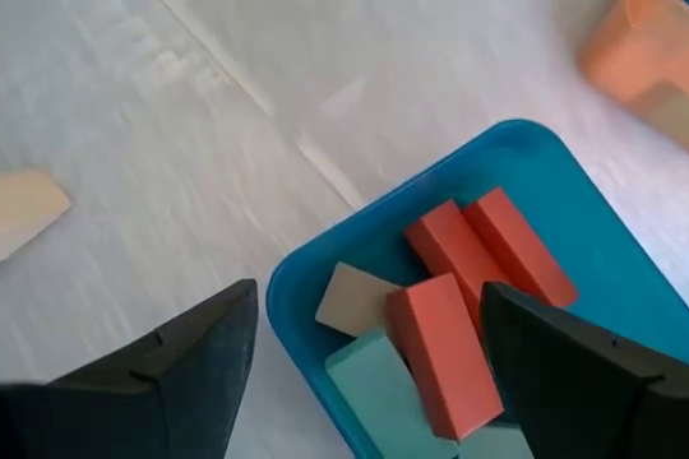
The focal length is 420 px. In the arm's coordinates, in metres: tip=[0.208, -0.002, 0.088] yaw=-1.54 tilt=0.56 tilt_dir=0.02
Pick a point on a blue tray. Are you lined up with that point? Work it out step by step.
Blue tray: at (518, 158)
Spot straight below the gripper: (356, 305)
Gap right in the image ≈ 0.066 m
Gap up in the image ≈ 0.060 m
Image right, in the arm's axes = (cos(yaw), sin(yaw)) = (cos(-1.54), sin(-1.54)) = (0.031, -1.000)
Image up, in the arm's axes = (-sin(yaw), cos(yaw)) = (1.000, 0.031)
Move = gap right · image right + gap up · image up = 0.066 · (0.031, -1.000) + 0.060 · (1.000, 0.031) = (0.062, -0.064) m
Target = tip + move = (0.208, -0.002) + (0.062, -0.064) = (0.270, -0.066) m
Length of the move = √(0.062² + (-0.064)²) = 0.089 m
Lined up (within 0.02 m)? 0.089 ≥ 0.02, so no
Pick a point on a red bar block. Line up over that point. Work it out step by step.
Red bar block: at (428, 316)
Spot straight below the gripper: (356, 305)
Gap right in the image ≈ 0.027 m
Gap up in the image ≈ -0.005 m
Image right, in the arm's axes = (cos(yaw), sin(yaw)) = (cos(-1.54), sin(-1.54)) = (0.031, -1.000)
Image up, in the arm's axes = (-sin(yaw), cos(yaw)) = (1.000, 0.031)
Move = gap right · image right + gap up · image up = 0.027 · (0.031, -1.000) + (-0.005) · (1.000, 0.031) = (-0.004, -0.027) m
Target = tip + move = (0.208, -0.002) + (-0.004, -0.027) = (0.204, -0.029) m
Length of the move = √((-0.004)² + (-0.027)²) = 0.027 m
Lined up already (within 0.02 m)? 0.027 ≥ 0.02, so no
